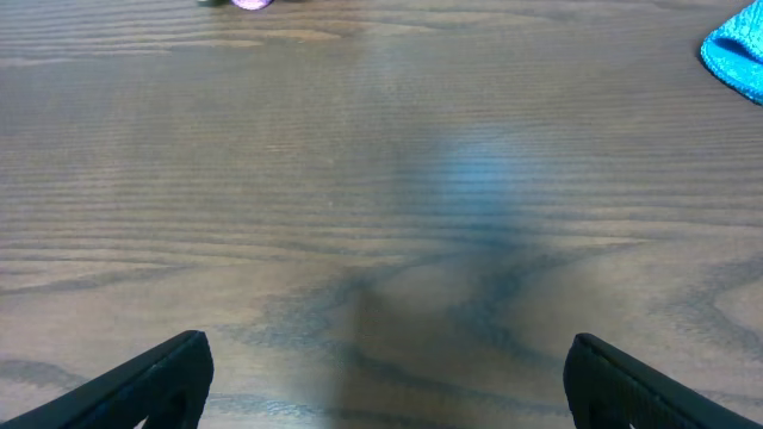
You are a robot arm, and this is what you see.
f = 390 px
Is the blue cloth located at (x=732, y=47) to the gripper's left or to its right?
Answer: right
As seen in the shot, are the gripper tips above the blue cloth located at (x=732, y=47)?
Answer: no
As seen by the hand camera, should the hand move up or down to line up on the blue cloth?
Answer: up
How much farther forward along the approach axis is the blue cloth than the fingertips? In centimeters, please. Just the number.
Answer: 20.6
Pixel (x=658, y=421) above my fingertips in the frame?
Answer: no
